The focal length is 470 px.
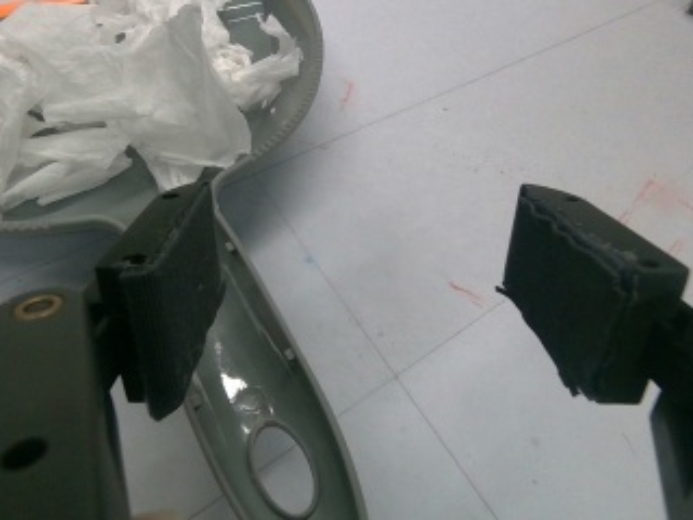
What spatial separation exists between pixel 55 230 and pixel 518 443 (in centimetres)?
16.1

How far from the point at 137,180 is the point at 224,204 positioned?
0.033m

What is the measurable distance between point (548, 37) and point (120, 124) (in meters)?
0.217

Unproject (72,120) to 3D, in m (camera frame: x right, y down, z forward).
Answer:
(-0.092, -0.047, 0.155)

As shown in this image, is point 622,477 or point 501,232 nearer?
point 622,477

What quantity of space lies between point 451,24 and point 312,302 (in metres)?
0.172

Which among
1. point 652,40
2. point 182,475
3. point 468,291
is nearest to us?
point 182,475

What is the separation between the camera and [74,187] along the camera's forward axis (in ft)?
0.534

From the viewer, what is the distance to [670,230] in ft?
0.645

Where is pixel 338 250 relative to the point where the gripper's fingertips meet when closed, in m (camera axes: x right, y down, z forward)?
(-0.005, 0.001, 0.061)

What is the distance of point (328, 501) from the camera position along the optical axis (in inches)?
5.06

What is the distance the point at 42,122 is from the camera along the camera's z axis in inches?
6.33

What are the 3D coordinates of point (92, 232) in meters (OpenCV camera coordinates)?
(-0.086, -0.009, 0.157)

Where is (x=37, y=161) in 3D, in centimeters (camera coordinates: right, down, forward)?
(-10.8, -3.4, 16.1)

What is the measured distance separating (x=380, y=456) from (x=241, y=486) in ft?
0.131

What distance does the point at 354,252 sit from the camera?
0.169 metres

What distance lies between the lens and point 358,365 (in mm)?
149

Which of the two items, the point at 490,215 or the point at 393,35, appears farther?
the point at 393,35

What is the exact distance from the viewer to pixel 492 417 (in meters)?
0.148

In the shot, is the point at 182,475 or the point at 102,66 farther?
the point at 102,66

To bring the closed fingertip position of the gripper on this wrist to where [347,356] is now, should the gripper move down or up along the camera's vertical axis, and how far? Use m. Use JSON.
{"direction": "down", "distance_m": 0.035}

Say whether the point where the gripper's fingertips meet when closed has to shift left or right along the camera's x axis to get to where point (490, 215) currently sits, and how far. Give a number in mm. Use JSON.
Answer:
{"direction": "right", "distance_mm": 54}

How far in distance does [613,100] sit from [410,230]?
13.7 cm

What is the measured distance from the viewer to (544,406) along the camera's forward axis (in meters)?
0.152

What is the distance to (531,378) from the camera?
0.156m

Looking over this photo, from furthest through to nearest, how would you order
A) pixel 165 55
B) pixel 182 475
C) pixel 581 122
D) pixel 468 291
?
pixel 581 122 > pixel 468 291 > pixel 165 55 > pixel 182 475

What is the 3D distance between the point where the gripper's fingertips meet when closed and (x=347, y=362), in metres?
0.056
